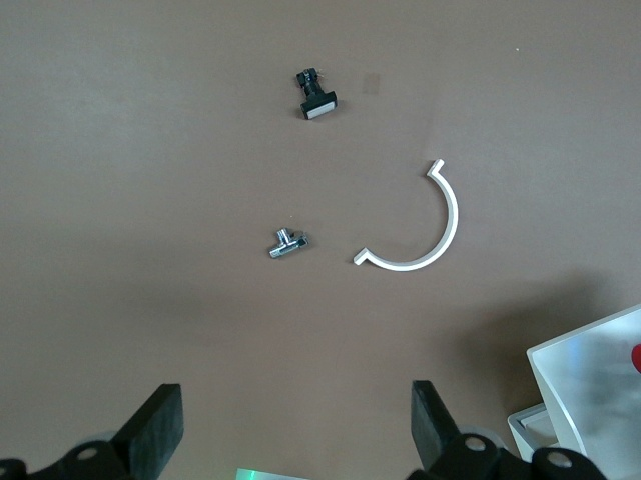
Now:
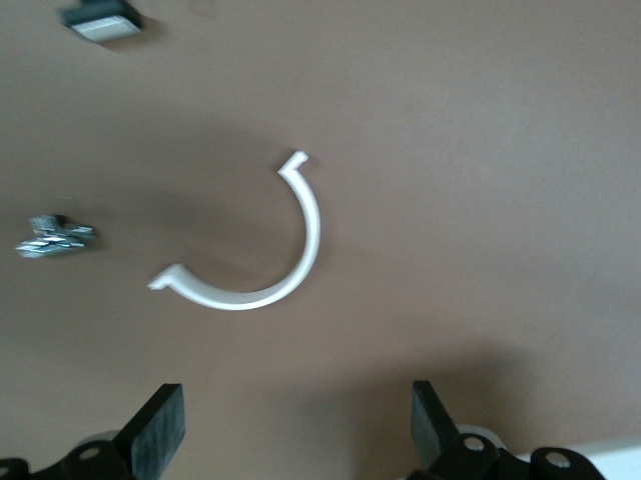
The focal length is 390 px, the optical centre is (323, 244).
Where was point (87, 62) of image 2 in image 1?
[304, 131]
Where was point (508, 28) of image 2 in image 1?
[548, 67]
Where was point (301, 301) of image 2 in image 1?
[448, 260]
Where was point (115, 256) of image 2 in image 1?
[323, 250]
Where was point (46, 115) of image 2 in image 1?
[280, 166]
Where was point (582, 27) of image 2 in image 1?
[592, 58]
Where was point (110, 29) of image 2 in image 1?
[324, 109]
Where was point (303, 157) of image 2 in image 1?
[442, 163]
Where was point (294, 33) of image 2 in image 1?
[424, 93]
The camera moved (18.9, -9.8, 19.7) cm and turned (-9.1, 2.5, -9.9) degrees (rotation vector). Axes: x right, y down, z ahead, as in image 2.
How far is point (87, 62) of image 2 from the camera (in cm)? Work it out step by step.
In image 1: (304, 131)
Lens distortion: small
Without the rotation = (304, 131) rotated by (9.1, -2.5, 9.9) degrees = (312, 57)
Parallax in x = 312 - 87 = 225 px
Pixels from centre = 312 - 323 = -11 px
Depth = (focal length * move right - pixels from centre * move ahead) / parallax = (390 * 18.9 - (-11) * 19.7) / 225 = (7371 - (-216.7)) / 225 = 7587.7 / 225 = 33.7 cm
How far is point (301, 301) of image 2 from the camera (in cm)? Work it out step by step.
In image 1: (448, 260)
Lens distortion: small
Without the rotation = (448, 260) rotated by (9.1, -2.5, 9.9) degrees = (431, 218)
Parallax in x = 431 - 301 = 130 px
Pixels from centre = 431 - 323 = 108 px
Depth = (focal length * move right - pixels from centre * move ahead) / parallax = (390 * 18.9 - 108 * 19.7) / 130 = (7371 - 2127.6) / 130 = 5243.4 / 130 = 40.3 cm
